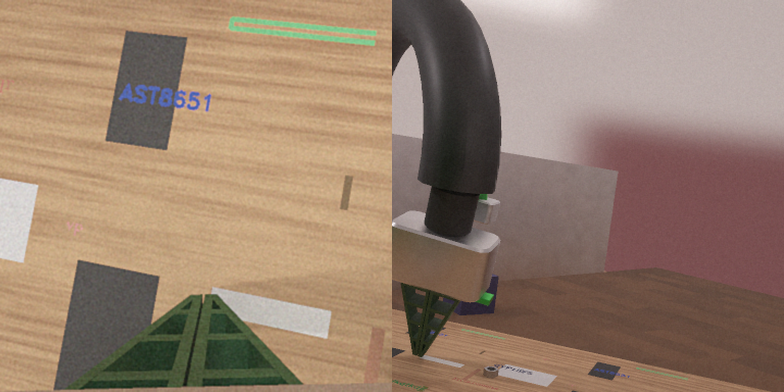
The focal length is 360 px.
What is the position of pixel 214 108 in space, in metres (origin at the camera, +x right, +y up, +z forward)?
(0.008, 0.036, 0.149)

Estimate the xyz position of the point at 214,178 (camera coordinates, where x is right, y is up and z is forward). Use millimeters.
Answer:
(8, 7, 147)

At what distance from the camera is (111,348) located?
15.3cm

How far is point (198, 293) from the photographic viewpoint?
0.478ft

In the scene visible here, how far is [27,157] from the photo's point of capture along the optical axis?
0.547 ft

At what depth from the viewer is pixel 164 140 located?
15.3 cm

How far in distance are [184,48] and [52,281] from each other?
0.11 m

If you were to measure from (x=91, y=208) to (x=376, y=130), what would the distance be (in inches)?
4.68

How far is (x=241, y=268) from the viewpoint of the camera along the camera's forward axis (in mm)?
142

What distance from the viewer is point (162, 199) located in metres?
0.15

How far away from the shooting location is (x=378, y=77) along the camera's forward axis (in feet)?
0.44

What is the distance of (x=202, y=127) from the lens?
149mm

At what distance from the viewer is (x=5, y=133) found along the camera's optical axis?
17.0cm

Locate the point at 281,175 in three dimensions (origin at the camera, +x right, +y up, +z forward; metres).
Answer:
(0.034, 0.008, 0.141)
